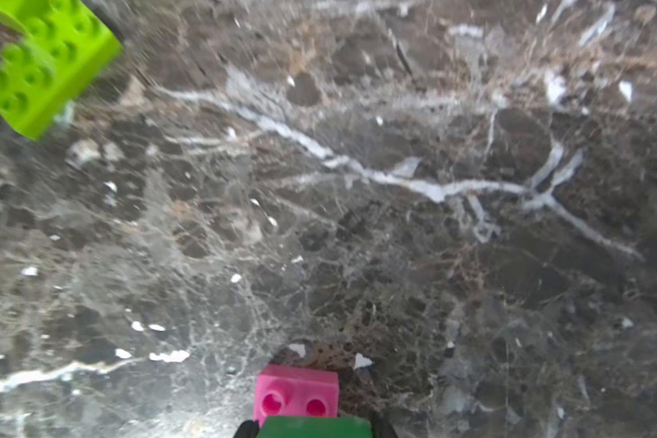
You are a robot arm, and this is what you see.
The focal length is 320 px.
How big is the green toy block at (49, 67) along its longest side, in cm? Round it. 6 centimetres
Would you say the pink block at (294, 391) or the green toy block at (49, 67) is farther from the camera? the green toy block
